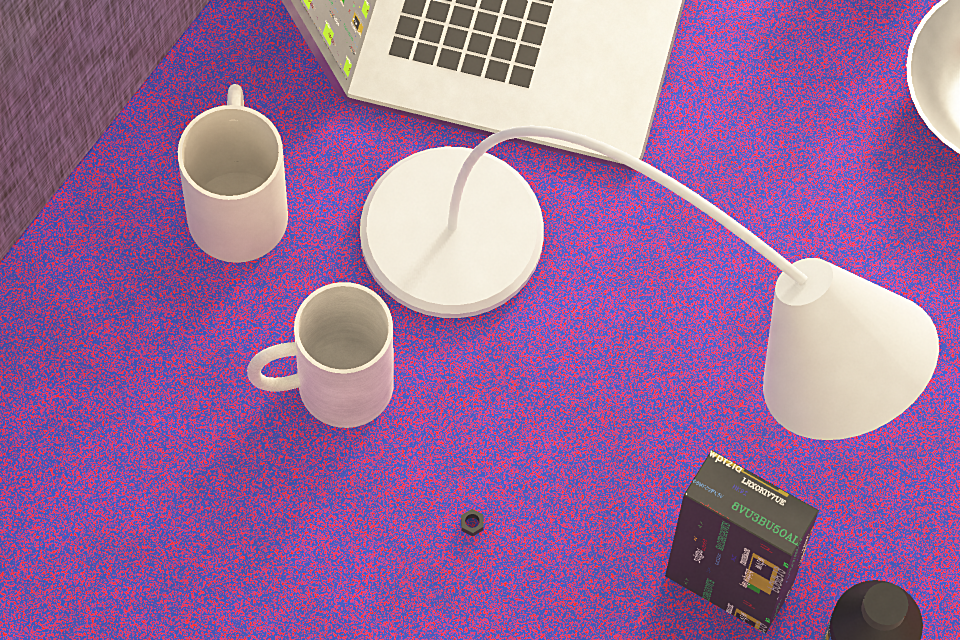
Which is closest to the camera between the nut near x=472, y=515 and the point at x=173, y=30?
the nut near x=472, y=515
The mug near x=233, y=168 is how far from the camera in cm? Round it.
246 centimeters
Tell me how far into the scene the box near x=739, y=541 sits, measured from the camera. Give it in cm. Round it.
221 centimeters
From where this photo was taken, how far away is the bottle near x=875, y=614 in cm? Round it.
220 centimeters
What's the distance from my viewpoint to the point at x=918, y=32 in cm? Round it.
248 centimeters
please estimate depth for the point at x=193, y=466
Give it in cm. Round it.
238 centimeters
